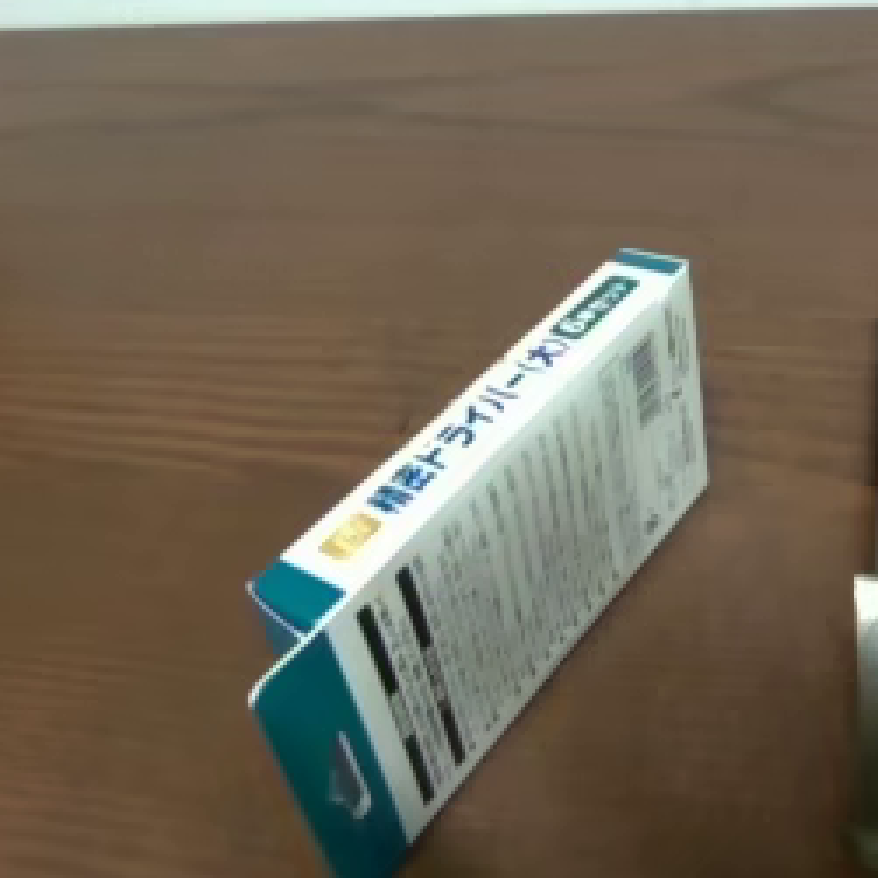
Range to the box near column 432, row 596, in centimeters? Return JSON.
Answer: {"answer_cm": 23.0}
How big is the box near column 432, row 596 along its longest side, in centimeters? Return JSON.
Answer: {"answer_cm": 14.5}
